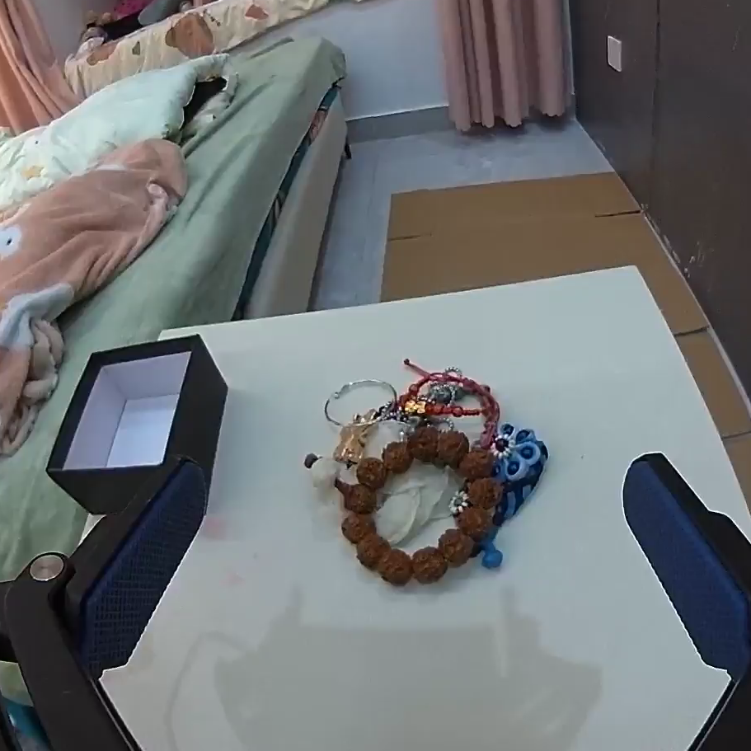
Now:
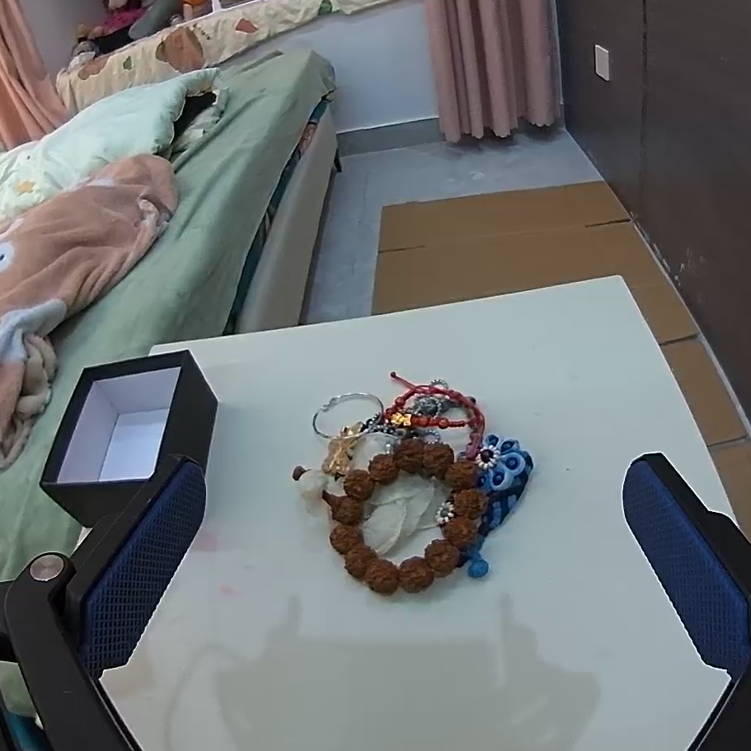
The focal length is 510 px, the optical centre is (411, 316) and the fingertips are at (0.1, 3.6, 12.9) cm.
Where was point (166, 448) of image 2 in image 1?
[175, 435]
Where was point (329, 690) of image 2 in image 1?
[336, 681]
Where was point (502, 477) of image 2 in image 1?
[517, 467]
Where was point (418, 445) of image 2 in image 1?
[432, 433]
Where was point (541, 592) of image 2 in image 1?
[552, 583]
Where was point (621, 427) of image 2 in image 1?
[632, 417]
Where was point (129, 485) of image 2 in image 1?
[136, 472]
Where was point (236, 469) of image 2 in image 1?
[246, 456]
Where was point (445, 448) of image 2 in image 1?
[460, 437]
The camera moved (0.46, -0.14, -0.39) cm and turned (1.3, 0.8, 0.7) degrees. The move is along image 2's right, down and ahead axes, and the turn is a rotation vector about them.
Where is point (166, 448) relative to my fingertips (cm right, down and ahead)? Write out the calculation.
In image 1: (175, 435)
Lens distortion: too large to triangulate
Depth by eye ≈ 28.9 cm
Right of the camera ≈ -15.5 cm
Down from the camera ≈ 8.4 cm
From the fingertips = (right, down, depth) - fingertips = (-15.5, 8.4, 28.9) - (0.1, 3.6, 12.9) = (-15.6, 4.8, 16.0) cm
Between the fingers? no
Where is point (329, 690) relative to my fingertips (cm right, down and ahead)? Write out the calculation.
In image 1: (336, 681)
Lens distortion: too large to triangulate
Depth by eye ≈ 21.4 cm
Right of the camera ≈ -4.4 cm
Down from the camera ≈ 19.8 cm
From the fingertips = (right, down, depth) - fingertips = (-4.4, 19.8, 21.4) - (0.1, 3.6, 12.9) = (-4.5, 16.2, 8.5) cm
Between the fingers? no
